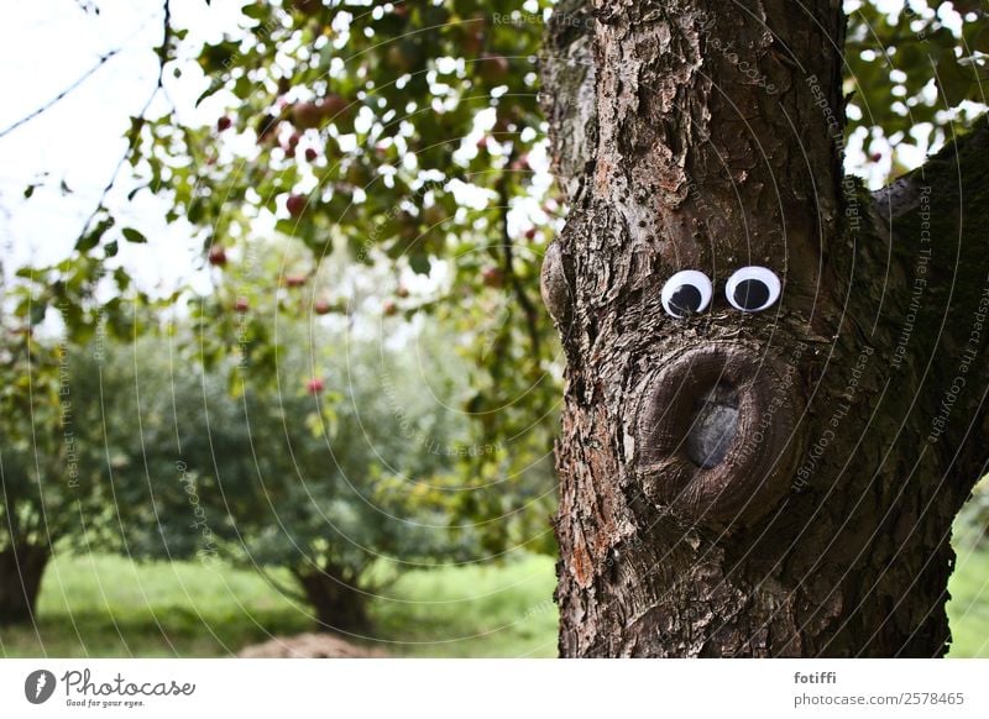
In this image, the depth of the plastic googly eye pair is roughly 967mm.
The distance between the camera and the white plastic eye near (753, 289) comes out to 967mm.
In terms of distance to the camera, between pixel (377, 198) and pixel (653, 188) the larger belongs to pixel (377, 198).
